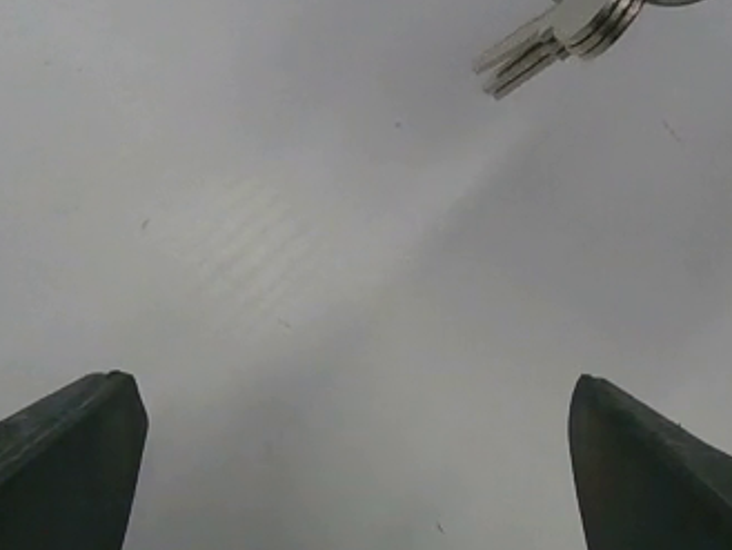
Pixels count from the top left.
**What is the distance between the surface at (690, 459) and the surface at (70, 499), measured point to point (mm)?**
around 80 mm

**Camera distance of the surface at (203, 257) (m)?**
around 0.24 m

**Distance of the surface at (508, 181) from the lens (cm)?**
around 29 cm

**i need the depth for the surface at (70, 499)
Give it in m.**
around 0.12 m

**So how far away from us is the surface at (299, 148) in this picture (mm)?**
around 264 mm

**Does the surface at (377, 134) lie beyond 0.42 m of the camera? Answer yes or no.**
no

